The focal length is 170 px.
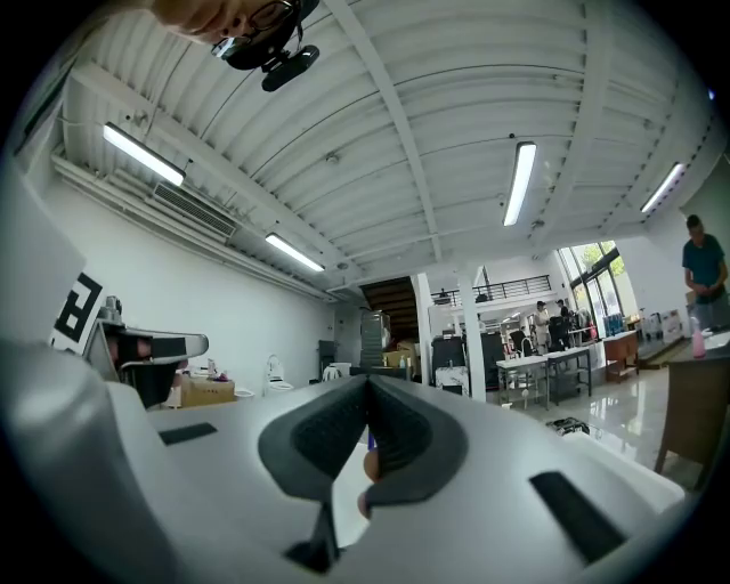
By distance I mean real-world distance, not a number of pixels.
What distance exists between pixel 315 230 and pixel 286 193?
80.2 centimetres

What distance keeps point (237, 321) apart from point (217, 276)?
89.3 cm

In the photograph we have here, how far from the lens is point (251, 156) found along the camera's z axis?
4.404ft

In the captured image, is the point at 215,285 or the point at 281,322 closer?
the point at 215,285

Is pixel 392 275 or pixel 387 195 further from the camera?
pixel 392 275

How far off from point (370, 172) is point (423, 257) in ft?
7.029

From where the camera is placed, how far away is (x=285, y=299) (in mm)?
3875

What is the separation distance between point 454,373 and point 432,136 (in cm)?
292.7

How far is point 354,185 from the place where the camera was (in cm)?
187.1

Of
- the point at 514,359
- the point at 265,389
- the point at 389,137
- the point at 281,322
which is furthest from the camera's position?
the point at 281,322

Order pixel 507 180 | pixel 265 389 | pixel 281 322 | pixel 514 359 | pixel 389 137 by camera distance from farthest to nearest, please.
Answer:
1. pixel 281 322
2. pixel 265 389
3. pixel 514 359
4. pixel 507 180
5. pixel 389 137

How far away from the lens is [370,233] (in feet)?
9.060

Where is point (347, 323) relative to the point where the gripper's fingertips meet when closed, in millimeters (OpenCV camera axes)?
(-716, 998, 5665)

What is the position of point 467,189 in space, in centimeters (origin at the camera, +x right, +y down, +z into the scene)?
(126.9, -132.5, 185.5)

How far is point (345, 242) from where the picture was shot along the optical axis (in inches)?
117.31

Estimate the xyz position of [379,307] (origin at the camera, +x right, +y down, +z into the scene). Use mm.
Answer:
(302, 424, 4863)

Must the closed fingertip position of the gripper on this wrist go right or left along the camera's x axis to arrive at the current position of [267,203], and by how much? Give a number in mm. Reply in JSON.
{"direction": "left", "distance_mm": 1258}

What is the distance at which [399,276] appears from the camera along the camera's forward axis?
3.812 metres

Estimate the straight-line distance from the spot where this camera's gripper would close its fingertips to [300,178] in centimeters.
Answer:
226.0

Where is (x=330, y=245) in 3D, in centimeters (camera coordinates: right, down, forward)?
(-68.0, -82.9, 295.9)

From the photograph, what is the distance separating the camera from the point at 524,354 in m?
2.303

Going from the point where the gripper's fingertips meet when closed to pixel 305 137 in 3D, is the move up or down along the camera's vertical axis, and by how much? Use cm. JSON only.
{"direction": "up", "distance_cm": 153.9}

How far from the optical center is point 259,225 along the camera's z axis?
2.371 meters

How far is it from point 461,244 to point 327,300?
147.68 inches

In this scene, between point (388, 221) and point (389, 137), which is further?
point (388, 221)

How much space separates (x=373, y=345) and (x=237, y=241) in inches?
135.64

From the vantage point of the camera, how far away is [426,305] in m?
4.221
